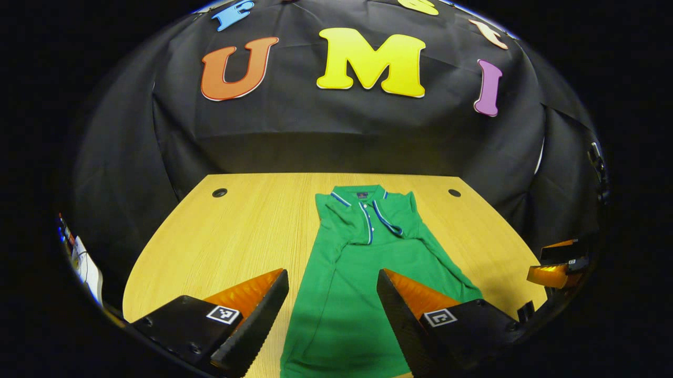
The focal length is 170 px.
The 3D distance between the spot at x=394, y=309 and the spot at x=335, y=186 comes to 16 inches.
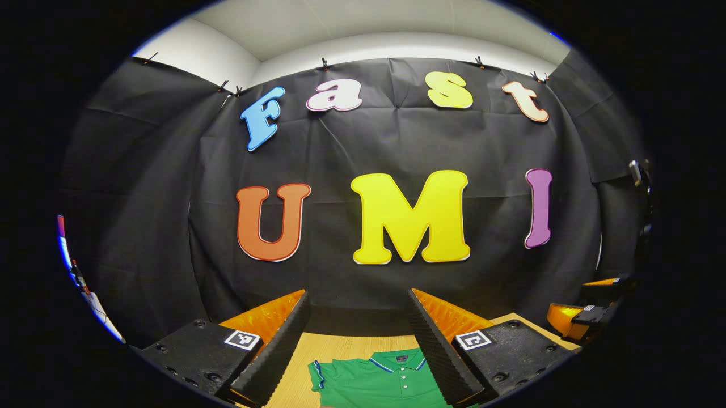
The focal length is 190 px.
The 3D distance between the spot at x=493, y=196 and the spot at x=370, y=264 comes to 16 inches.
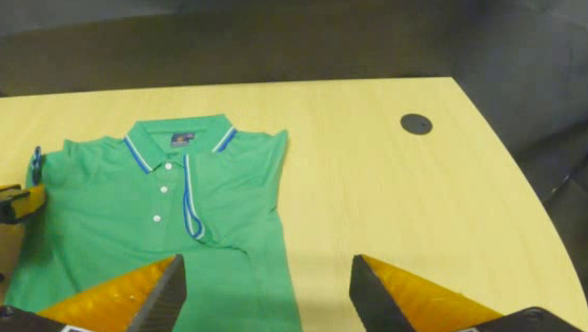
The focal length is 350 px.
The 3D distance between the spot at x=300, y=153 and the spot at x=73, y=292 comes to 15 inches.
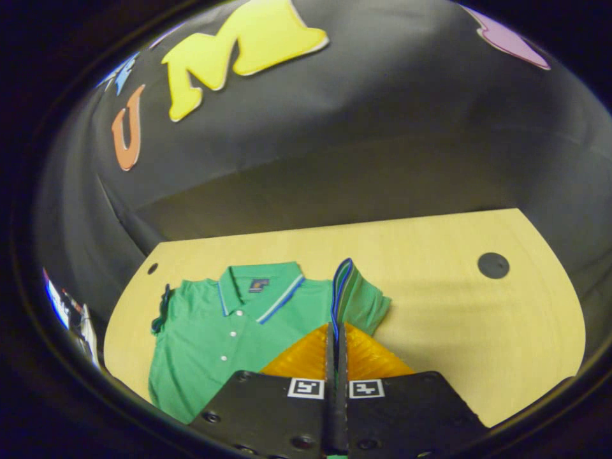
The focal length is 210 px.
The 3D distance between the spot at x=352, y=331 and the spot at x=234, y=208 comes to 15 inches.
